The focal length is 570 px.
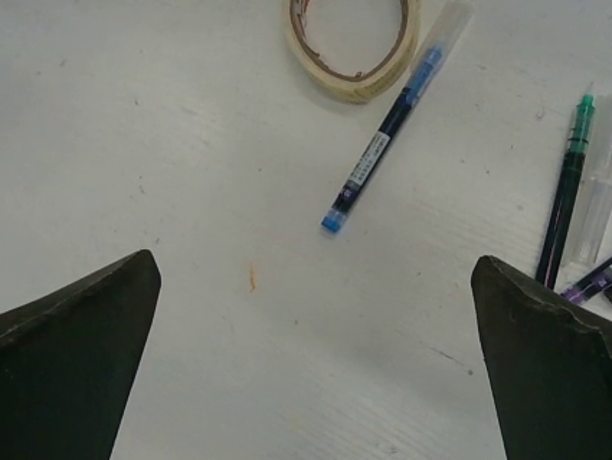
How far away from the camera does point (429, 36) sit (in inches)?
11.83

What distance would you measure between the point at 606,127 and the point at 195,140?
0.734 feet

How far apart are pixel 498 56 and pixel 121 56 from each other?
232mm

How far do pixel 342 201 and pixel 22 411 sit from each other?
0.217 meters

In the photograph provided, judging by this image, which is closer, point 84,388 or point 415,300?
point 84,388

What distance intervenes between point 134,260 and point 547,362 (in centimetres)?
9.5

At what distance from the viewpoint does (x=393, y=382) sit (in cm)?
27.7

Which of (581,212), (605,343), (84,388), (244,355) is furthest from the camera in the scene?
(244,355)

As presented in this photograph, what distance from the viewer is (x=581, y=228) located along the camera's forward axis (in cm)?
26.2

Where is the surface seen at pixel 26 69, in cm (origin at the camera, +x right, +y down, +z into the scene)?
(-18.8, -10.8, 38.3)

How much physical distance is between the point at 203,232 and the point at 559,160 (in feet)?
0.634

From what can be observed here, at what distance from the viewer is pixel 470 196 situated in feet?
0.923

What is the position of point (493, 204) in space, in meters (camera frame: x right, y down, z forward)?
(0.094, -0.013, 0.277)

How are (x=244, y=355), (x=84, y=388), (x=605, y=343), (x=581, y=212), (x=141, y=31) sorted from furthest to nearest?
(x=141, y=31), (x=244, y=355), (x=581, y=212), (x=84, y=388), (x=605, y=343)

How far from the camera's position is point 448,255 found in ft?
0.917

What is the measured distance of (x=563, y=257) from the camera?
262 millimetres

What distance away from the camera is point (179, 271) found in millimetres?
322

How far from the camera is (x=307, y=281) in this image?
29.9 centimetres

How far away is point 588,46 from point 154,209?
0.831 feet

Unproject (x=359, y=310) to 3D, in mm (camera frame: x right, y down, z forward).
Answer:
(27, 41, 288)

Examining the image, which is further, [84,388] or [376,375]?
[376,375]

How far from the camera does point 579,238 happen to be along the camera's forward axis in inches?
10.28

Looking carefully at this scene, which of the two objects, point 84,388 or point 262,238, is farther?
point 262,238
